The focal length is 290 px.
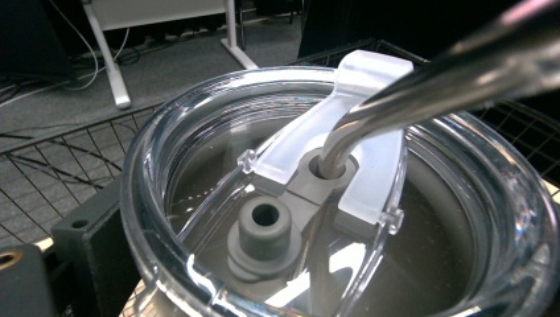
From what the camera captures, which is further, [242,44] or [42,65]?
[242,44]

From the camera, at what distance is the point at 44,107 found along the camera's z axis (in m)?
1.505

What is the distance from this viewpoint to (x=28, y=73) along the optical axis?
152.4cm

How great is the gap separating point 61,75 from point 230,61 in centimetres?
95.4

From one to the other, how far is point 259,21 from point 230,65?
0.769 meters

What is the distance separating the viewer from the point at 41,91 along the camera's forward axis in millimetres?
1603

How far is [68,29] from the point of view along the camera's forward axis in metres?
1.690

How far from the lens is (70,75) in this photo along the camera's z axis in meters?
1.506

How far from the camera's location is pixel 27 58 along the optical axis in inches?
57.17

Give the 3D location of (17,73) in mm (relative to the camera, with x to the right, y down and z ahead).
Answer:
(-1409, -460, 1530)

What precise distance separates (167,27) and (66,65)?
0.791 m

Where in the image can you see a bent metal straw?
[423,85]

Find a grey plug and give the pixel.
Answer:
[264,229]

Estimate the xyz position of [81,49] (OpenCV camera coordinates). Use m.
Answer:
(-1.248, -0.686, 1.783)

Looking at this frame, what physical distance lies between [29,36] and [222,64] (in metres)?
0.976

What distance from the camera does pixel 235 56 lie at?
1927mm

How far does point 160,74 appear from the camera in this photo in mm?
1781
